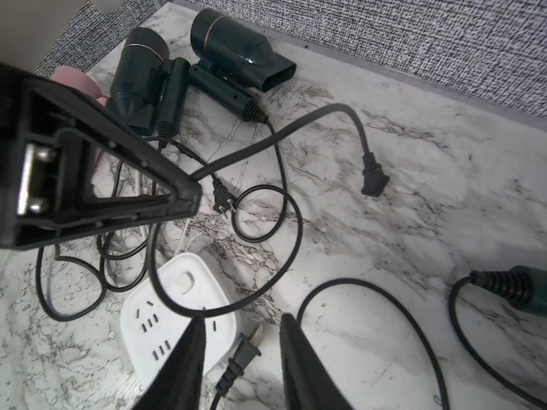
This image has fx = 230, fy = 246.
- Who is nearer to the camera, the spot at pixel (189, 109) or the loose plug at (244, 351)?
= loose plug at (244, 351)
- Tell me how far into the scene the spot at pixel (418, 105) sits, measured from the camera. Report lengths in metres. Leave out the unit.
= 0.313
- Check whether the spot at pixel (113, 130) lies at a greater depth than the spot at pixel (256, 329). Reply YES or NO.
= NO
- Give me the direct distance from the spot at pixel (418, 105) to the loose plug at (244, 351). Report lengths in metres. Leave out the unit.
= 0.332
